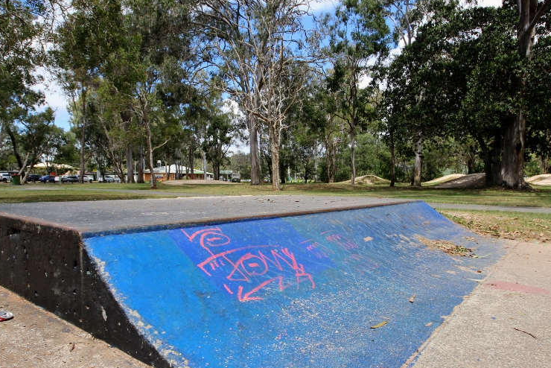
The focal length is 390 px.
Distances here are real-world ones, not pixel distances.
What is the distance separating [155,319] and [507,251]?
5.54 meters

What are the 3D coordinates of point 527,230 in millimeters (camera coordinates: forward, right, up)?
(7681, 4933, -925)

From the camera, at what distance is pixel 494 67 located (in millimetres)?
18453

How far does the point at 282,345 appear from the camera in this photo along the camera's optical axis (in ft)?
7.60

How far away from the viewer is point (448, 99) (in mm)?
22342

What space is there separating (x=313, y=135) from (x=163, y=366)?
3997cm

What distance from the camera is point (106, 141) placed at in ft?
180

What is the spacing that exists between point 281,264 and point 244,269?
17.1 inches

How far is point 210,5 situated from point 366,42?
34.1ft

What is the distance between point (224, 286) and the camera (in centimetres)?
276

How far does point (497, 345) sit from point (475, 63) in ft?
72.1

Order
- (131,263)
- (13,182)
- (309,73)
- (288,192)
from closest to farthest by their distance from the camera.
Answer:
(131,263)
(288,192)
(309,73)
(13,182)

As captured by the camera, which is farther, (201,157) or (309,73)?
(201,157)

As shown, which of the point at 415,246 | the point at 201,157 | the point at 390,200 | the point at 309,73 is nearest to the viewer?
the point at 415,246

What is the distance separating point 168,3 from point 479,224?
36.6ft

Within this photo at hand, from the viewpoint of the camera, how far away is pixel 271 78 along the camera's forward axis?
901 inches

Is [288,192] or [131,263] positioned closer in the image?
[131,263]

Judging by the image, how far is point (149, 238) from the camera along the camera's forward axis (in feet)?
9.35

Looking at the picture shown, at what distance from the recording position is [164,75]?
89.7ft

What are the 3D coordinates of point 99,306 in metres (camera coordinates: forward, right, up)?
(2.42, -1.11, -0.77)

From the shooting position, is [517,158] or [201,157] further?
[201,157]

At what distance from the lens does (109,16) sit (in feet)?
38.5

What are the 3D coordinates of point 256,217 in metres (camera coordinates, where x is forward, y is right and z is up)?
(3.97, -0.19, -0.34)
